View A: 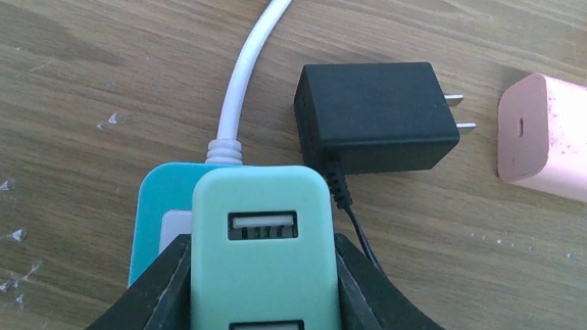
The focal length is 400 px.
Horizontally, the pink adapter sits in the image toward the right.
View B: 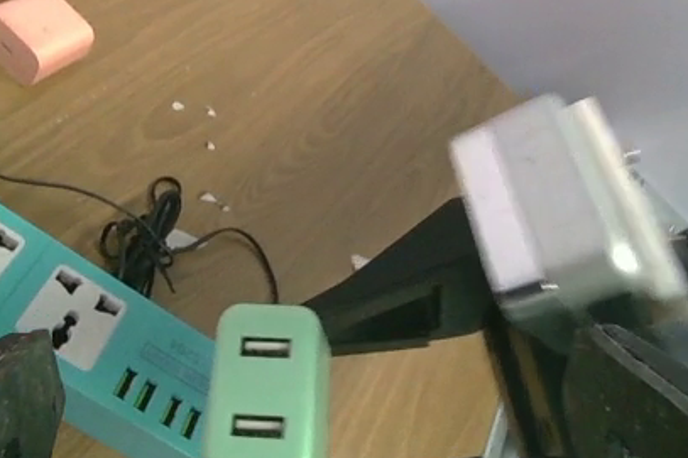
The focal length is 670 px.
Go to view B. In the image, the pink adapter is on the left.
